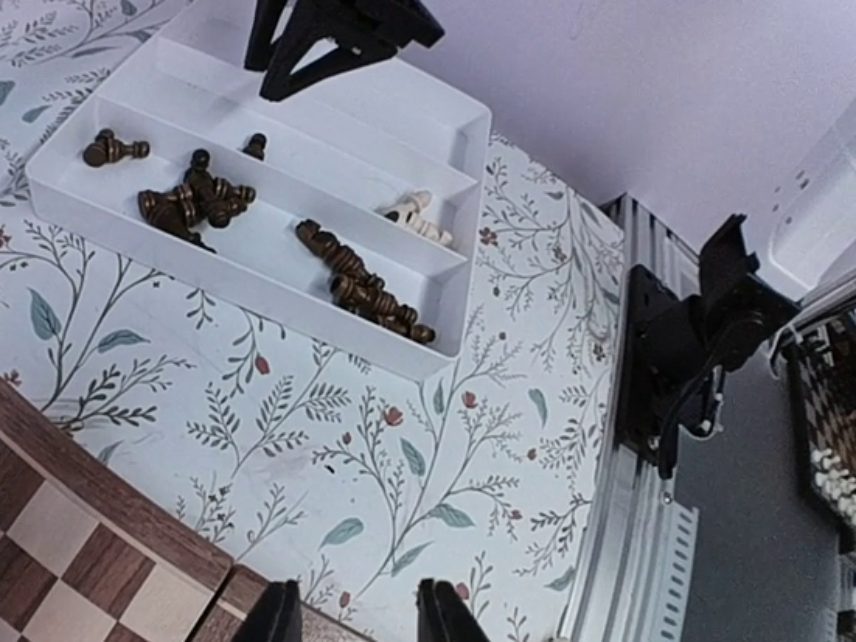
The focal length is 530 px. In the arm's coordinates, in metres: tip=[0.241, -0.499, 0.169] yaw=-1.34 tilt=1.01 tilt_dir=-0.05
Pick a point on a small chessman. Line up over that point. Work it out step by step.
Small chessman: pixel (358, 291)
Spot straight below the gripper: (228, 597)
Error right in the image ≈ 0.056 m
Error up in the image ≈ 0.170 m
Image right, in the arm's axes = (cos(yaw), sin(yaw)) = (cos(-1.34), sin(-1.34)) = (0.229, -0.973)
Image up, in the arm's axes = (-sin(yaw), cos(yaw)) = (0.973, 0.229)
Move = error right × image right + error up × image up = 0.056 × (0.229, -0.973) + 0.170 × (0.973, 0.229) = (0.178, -0.016) m
Goal = tip + move = (0.241, -0.499) + (0.178, -0.016) = (0.419, -0.515) m
Distance to move = √(0.178² + (-0.016)²) = 0.179 m
Already lined up (within 0.02 m)? 0.179 ≥ 0.02, so no
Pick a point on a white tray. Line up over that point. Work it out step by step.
White tray: pixel (372, 136)
Spot straight below the gripper: (228, 597)
Error right in the image ≈ 0.065 m
Error up in the image ≈ 0.301 m
Image right, in the arm's axes = (cos(yaw), sin(yaw)) = (cos(-1.34), sin(-1.34)) = (0.229, -0.973)
Image up, in the arm's axes = (-sin(yaw), cos(yaw)) = (0.973, 0.229)
Move = error right × image right + error up × image up = 0.065 × (0.229, -0.973) + 0.301 × (0.973, 0.229) = (0.308, 0.006) m
Goal = tip + move = (0.241, -0.499) + (0.308, 0.006) = (0.549, -0.493) m
Distance to move = √(0.308² + 0.006²) = 0.308 m
Already lined up (within 0.02 m)? 0.308 ≥ 0.02, so no
